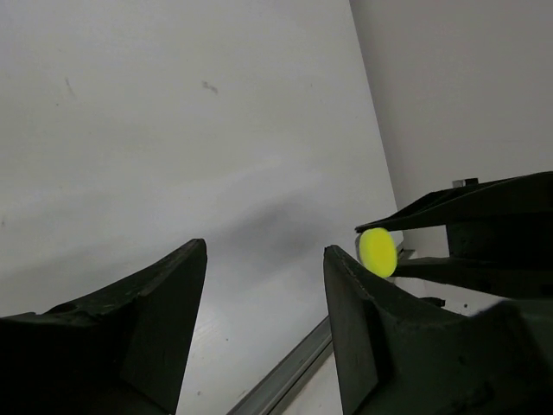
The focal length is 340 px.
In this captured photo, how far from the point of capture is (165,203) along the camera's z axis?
14.46 inches

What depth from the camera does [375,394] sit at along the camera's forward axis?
72 mm

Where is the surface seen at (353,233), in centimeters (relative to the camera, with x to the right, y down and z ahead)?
(15.7, 4.6, 69.1)

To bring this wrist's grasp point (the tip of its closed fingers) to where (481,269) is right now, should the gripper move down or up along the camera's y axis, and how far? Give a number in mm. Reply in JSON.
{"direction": "down", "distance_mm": 20}

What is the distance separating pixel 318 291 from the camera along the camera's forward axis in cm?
56.6

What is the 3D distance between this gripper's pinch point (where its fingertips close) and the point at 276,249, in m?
0.35

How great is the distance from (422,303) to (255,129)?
0.45 metres

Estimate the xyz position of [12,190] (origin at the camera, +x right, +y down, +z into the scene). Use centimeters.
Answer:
(-20.8, -1.6, 26.4)

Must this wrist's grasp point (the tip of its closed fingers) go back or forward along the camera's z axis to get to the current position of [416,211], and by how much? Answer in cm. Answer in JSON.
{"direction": "forward", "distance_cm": 11.3}

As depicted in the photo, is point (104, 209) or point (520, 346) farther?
point (104, 209)

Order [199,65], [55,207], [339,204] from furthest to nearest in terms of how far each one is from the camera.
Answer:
[339,204]
[199,65]
[55,207]

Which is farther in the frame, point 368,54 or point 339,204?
point 368,54

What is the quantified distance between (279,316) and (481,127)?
2.153ft

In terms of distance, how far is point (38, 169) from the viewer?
0.28m

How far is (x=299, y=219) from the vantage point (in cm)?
55.2

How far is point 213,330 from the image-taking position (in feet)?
1.29

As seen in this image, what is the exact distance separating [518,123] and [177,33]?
2.392 ft

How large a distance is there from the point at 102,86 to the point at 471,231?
351 millimetres

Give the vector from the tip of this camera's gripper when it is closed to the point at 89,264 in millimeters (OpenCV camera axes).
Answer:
(-160, 32, 150)

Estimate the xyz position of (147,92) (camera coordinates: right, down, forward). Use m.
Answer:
(-0.141, -0.129, 0.368)

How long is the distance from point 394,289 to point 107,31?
382 mm

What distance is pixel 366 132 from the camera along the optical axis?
0.81 m

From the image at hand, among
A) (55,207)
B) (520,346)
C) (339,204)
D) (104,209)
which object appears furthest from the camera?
(339,204)

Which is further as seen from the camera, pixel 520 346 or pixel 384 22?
pixel 384 22

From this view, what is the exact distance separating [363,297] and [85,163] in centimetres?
30.6

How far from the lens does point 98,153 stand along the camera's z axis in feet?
1.04

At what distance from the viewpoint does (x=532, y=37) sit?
688 mm
